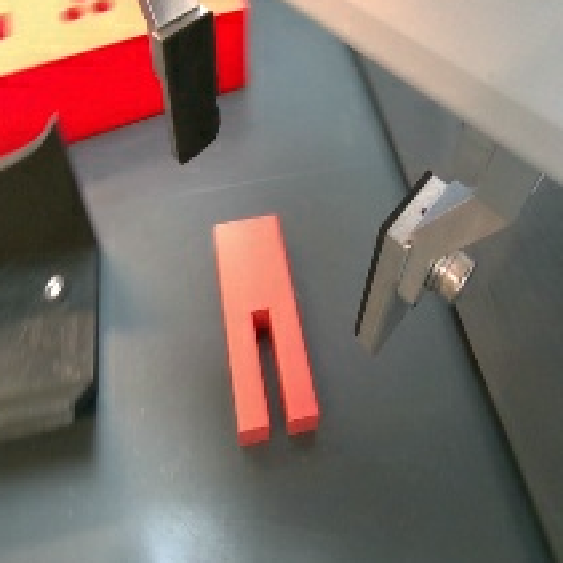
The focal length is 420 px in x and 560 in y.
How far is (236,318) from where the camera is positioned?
0.224 meters

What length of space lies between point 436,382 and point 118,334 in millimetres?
179

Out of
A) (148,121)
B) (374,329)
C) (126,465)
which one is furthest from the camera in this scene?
(148,121)

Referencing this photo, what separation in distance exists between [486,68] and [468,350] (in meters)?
0.200

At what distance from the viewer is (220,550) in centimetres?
18.6

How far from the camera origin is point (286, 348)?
8.59 inches

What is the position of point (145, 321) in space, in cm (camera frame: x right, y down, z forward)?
(-7.9, 1.8, 23.8)

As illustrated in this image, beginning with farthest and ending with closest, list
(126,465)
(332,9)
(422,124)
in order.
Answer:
(422,124), (126,465), (332,9)

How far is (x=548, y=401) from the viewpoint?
201 mm

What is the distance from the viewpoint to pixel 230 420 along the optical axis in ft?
0.704

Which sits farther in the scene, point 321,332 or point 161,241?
point 161,241

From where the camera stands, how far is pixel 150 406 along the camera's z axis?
0.704ft

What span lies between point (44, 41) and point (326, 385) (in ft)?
0.821

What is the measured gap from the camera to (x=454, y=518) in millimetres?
199

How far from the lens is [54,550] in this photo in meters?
0.181

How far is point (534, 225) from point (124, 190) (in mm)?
248

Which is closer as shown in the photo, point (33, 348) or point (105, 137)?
point (33, 348)

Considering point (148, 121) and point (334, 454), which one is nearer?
point (334, 454)

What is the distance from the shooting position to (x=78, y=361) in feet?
0.710

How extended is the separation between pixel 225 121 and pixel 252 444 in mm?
192

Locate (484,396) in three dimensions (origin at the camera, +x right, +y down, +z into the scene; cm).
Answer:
(10.9, 4.7, 22.9)

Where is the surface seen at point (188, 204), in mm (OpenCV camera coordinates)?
(-63, -39, 280)

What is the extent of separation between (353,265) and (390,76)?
0.131 meters
